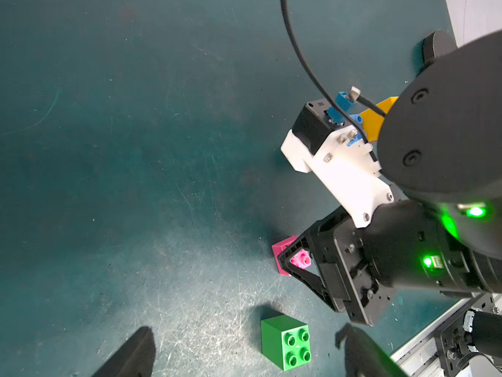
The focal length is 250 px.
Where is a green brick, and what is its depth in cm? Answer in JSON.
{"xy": [284, 332], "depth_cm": 22.1}
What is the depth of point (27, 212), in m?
0.177
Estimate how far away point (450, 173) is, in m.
0.086
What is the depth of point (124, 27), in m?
0.225
